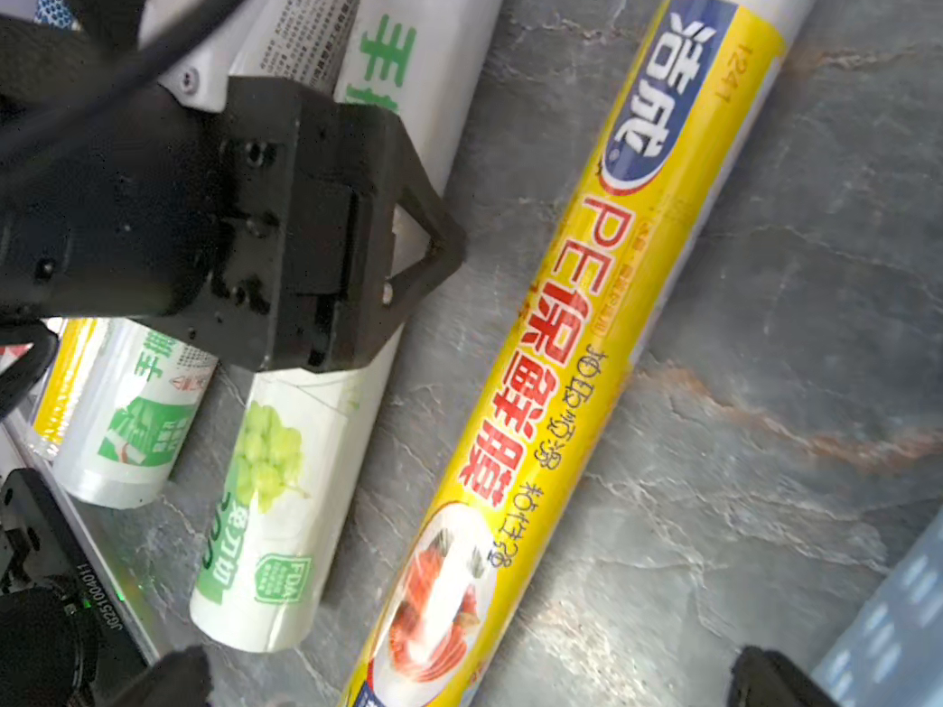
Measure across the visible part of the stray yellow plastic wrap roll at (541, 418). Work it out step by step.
Physical size ≈ 3.7 cm
Endpoints: (484, 390), (594, 444)
Apparent size = √((594 − 484)² + (444 − 390)²) = 123 px
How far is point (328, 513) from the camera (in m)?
0.232
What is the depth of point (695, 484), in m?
0.192
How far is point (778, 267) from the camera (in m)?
0.186
